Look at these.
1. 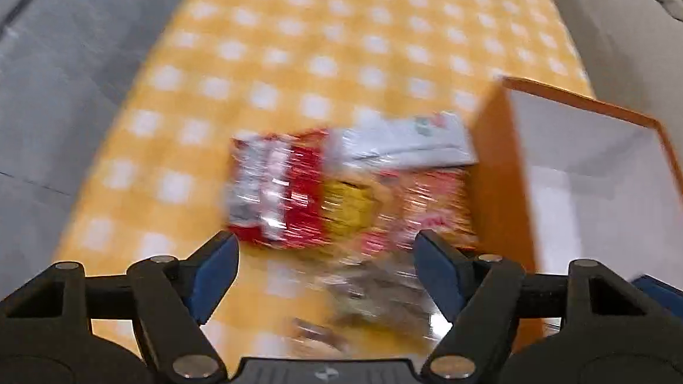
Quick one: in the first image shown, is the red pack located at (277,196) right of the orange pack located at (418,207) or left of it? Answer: Left.
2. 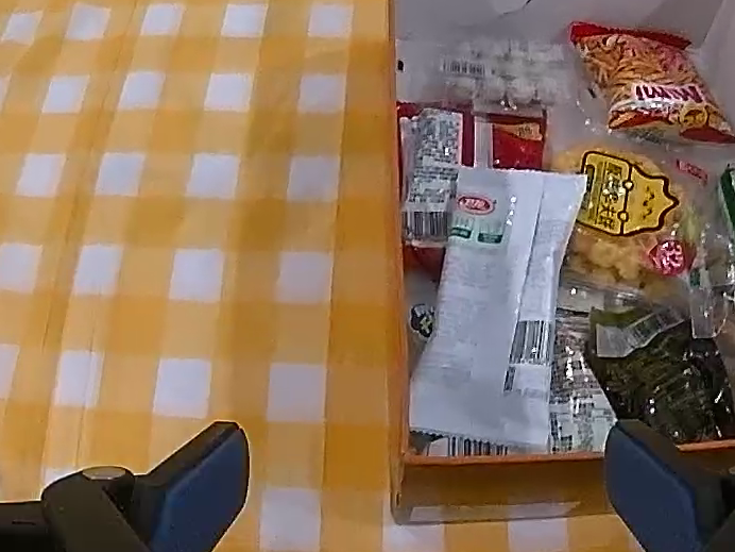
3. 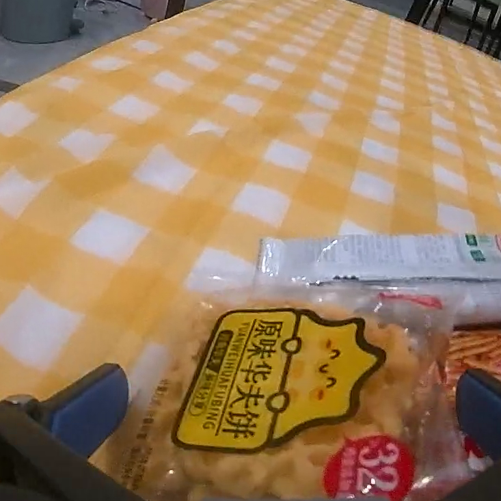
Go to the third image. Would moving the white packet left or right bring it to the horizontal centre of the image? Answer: Left.
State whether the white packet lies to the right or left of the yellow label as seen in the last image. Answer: Right.
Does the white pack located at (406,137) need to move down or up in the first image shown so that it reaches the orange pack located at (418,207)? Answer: Down.
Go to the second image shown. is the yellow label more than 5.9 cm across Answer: No.
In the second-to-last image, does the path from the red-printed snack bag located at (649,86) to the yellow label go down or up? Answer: Down.
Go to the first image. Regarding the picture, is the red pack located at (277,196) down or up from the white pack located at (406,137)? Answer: Down.
